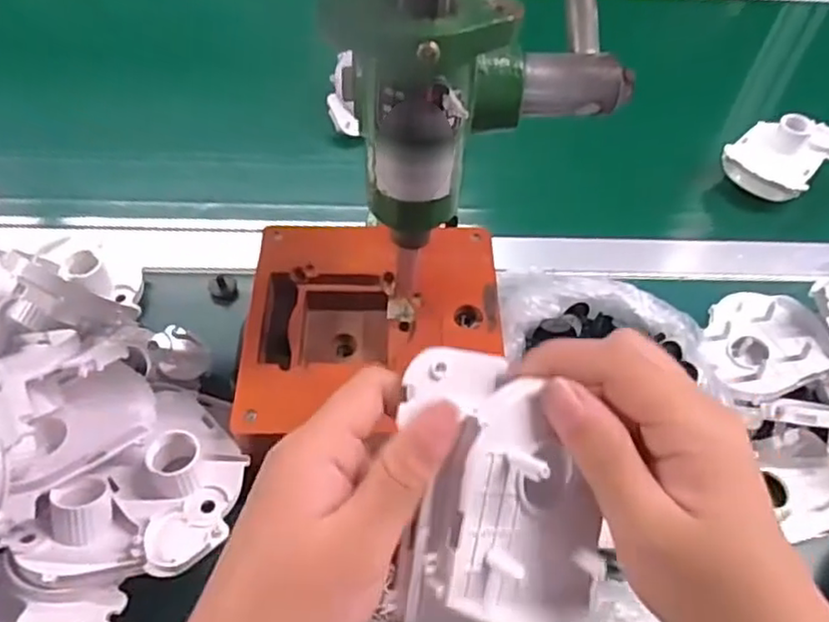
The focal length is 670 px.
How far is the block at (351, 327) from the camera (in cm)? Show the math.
Endpoints: (241, 332), (502, 332)
Real size ~ 16.2 cm
Size in the image = 502 - 241 = 261 px
Distance from the camera = focal length * real size / size in the image = 670 * 16.2 / 261 = 41.6 cm
